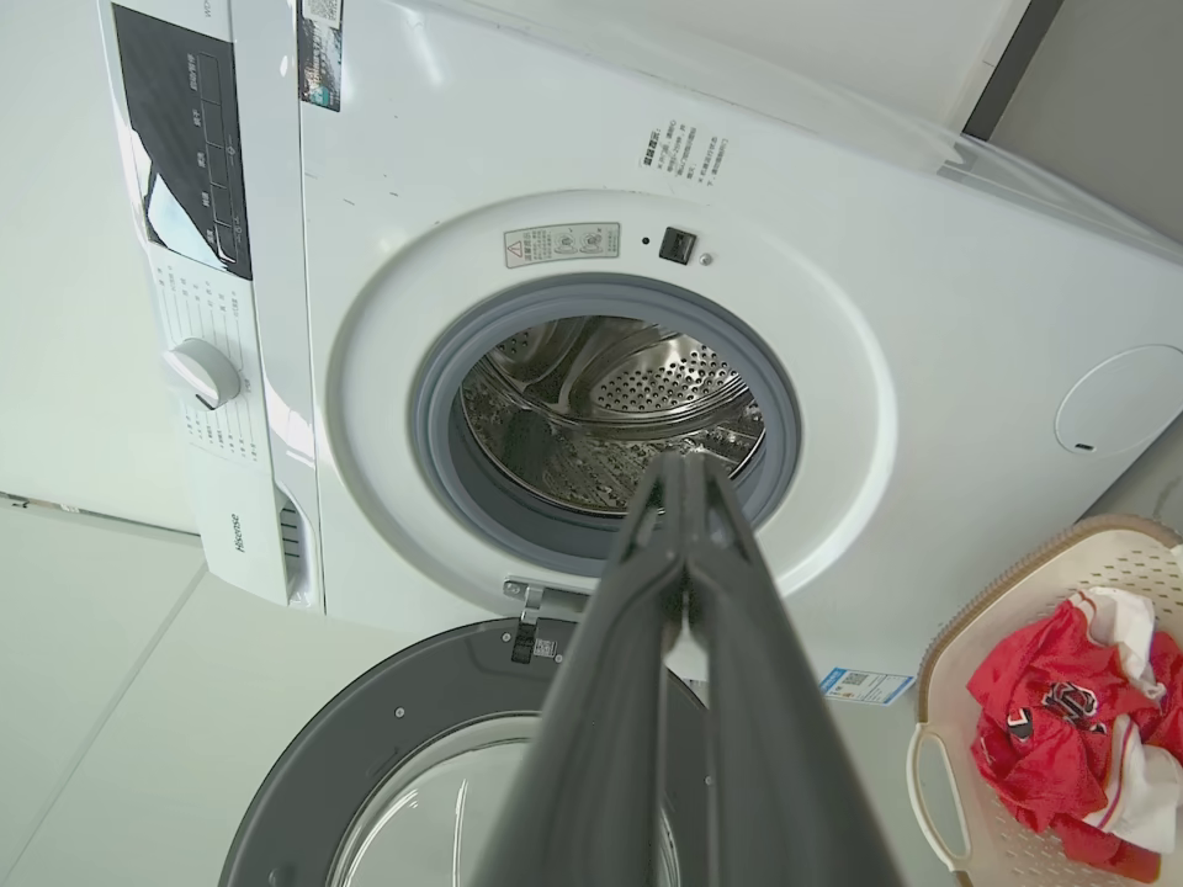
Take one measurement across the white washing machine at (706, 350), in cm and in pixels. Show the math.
Physical size ≈ 82.4 cm
Edge pixels: (152, 272), (1173, 417)
Size in pixels = √((1173 - 152)² + (417 - 272)²) = 1031 px
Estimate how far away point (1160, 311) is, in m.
0.450
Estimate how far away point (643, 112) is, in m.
0.361
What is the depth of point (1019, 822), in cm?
51.0
